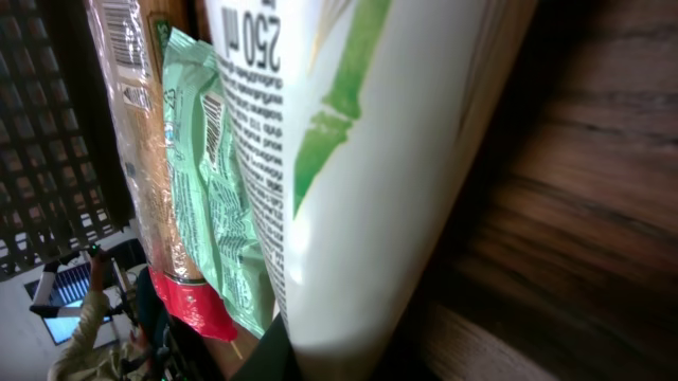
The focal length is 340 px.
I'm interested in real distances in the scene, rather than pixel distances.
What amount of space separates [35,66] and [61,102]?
46 mm

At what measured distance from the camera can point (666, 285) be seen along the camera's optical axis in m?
0.055

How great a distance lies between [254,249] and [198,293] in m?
0.120

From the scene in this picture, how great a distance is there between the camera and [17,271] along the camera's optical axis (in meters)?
0.449

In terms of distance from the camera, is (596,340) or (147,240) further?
(147,240)

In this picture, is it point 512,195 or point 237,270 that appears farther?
point 237,270

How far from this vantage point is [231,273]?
157 mm

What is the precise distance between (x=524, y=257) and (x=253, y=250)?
105 millimetres

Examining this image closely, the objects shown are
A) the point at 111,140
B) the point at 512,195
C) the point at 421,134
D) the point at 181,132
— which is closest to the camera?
the point at 421,134

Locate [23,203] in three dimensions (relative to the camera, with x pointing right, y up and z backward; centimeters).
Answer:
(-39.9, -1.9, -43.5)

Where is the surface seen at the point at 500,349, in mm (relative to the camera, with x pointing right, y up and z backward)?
(40, -39, -83)

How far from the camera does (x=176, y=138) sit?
0.485 feet

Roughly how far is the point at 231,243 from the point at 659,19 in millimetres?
144

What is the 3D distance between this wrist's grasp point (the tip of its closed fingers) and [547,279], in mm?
53

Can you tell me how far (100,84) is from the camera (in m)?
0.459

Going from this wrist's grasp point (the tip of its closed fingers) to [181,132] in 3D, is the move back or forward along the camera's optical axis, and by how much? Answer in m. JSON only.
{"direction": "forward", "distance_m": 0.048}

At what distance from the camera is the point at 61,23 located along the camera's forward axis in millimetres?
415

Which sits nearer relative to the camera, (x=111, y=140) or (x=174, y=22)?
(x=174, y=22)

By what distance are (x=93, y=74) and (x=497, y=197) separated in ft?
1.777

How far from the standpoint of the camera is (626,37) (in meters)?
0.050

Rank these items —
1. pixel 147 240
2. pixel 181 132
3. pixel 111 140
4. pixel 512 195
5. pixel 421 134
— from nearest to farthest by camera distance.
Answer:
pixel 421 134
pixel 512 195
pixel 181 132
pixel 147 240
pixel 111 140

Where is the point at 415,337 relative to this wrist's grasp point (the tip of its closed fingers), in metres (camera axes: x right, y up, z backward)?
(0.025, -0.011, -0.012)

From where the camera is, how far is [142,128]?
7.10 inches

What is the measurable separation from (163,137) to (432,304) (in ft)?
0.511

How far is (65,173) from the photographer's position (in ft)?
1.502

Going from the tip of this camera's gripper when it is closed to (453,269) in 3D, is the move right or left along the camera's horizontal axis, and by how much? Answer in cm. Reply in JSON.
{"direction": "right", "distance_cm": 3.0}

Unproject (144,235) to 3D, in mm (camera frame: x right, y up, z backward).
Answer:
(-131, -32, -233)
